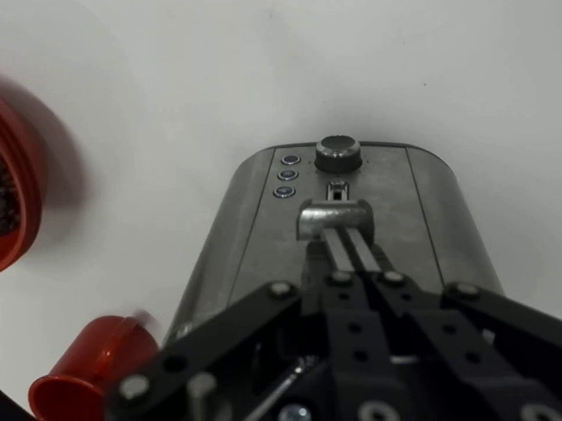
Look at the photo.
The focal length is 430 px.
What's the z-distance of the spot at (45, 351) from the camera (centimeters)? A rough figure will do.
46 cm
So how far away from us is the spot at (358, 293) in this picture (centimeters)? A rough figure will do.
12 cm
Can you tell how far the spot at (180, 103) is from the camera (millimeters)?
303 mm
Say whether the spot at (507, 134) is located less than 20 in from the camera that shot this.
yes
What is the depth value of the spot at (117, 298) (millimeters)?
402 mm
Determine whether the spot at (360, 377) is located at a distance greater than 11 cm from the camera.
no
